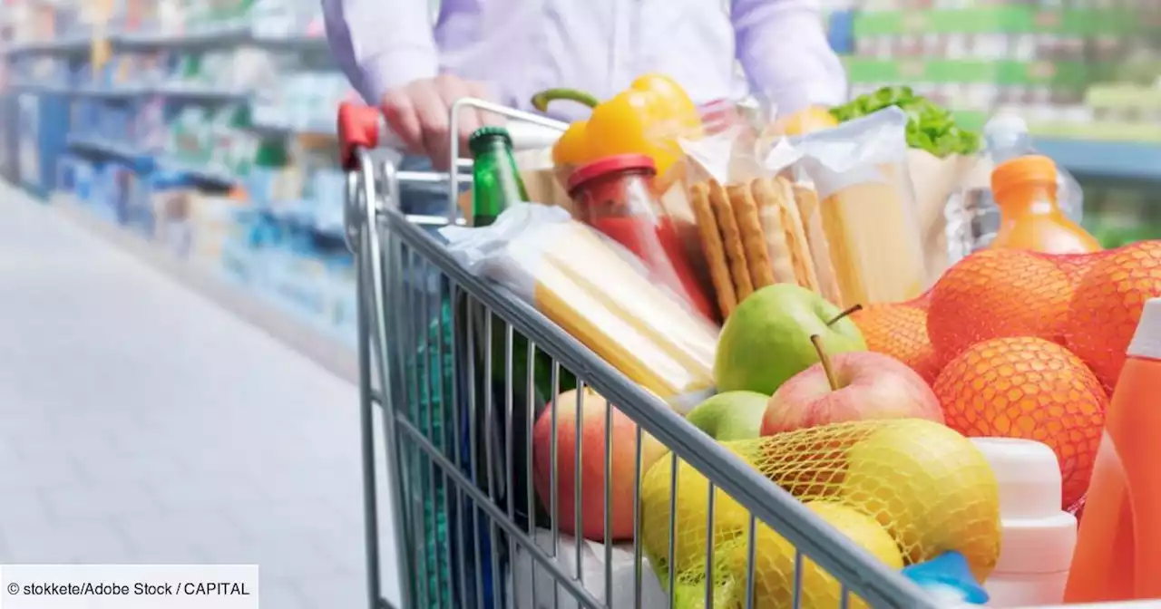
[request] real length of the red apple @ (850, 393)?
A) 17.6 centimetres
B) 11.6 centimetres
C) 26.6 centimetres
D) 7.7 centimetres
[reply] D
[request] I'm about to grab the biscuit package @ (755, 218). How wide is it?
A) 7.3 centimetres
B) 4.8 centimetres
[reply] A
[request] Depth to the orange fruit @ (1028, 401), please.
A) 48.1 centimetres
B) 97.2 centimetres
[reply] B
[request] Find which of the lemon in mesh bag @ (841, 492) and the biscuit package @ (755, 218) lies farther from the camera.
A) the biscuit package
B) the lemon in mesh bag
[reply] A
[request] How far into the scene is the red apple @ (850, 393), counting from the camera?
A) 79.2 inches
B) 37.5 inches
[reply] B
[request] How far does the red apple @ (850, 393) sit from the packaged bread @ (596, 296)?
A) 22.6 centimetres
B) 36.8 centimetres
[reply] A
